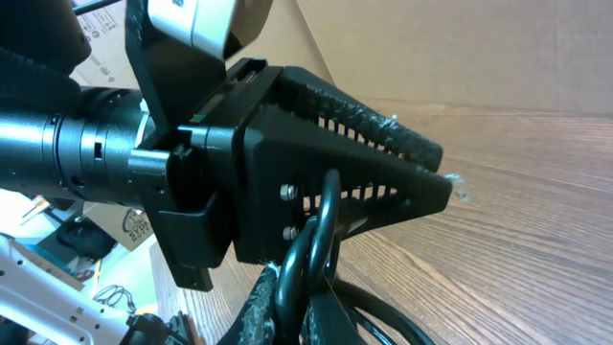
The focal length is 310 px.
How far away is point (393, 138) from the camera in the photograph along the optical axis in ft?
0.430

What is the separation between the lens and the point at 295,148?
10.1 cm

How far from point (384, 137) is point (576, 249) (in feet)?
1.295

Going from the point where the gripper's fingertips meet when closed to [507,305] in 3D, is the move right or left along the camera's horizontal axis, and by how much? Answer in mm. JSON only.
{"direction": "right", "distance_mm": 240}

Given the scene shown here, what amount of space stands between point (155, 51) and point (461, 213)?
19.82 inches

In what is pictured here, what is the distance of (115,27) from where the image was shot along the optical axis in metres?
0.829

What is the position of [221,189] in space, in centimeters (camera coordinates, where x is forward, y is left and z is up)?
(10.5, 2.8, -0.6)

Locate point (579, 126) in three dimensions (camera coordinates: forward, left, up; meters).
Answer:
(0.503, -0.451, 0.073)

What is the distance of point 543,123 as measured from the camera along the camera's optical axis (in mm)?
546

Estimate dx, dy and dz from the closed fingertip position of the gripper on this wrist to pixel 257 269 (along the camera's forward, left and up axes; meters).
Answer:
(0.538, 0.095, -0.166)

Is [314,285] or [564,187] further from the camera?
[564,187]

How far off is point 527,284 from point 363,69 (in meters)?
0.710

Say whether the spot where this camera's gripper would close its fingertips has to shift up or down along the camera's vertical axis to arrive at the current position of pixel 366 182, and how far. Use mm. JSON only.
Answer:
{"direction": "up", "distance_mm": 31}

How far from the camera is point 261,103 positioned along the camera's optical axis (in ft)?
0.380

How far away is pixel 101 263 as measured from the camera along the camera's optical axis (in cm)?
335.2

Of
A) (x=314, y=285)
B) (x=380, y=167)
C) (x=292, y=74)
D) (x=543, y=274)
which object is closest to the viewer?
(x=314, y=285)

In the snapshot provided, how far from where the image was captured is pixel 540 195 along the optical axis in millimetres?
447

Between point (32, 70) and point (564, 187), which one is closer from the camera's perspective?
point (32, 70)

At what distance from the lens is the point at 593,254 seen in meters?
0.359

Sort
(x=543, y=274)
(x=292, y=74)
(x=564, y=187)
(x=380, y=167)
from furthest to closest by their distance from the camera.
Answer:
(x=564, y=187)
(x=543, y=274)
(x=292, y=74)
(x=380, y=167)

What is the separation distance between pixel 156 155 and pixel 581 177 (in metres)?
0.556

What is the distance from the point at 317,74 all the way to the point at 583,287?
3.139 ft

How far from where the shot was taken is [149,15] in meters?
0.091

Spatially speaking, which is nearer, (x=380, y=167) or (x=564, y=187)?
(x=380, y=167)

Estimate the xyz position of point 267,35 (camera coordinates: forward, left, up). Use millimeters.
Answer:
(1014, 118, 441)

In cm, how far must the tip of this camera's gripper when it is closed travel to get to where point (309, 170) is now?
3.7

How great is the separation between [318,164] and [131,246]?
3.751 meters
